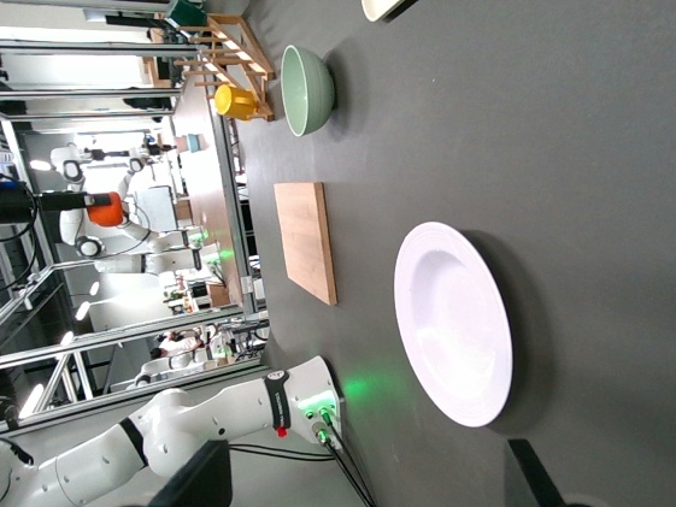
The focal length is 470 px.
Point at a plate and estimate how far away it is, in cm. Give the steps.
Location: (451, 312)
Endpoints: (423, 224), (483, 424)
Span in pixels = sqrt((483 - 423)^2 + (424 - 224)^2) = 209 px
Actual span ≈ 21.3 cm
Depth = focal length * actual span / span in pixels = 470 * 21.3 / 209 = 47.9 cm
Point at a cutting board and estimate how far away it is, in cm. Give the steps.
Location: (301, 205)
Endpoints: (298, 183), (311, 293)
Span in pixels = sqrt((311 - 298)^2 + (293 - 183)^2) = 111 px
Actual span ≈ 23.5 cm
Depth = focal length * actual span / span in pixels = 470 * 23.5 / 111 = 99.5 cm
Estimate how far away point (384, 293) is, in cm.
70.4
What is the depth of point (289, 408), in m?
1.01
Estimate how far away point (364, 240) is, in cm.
73.9
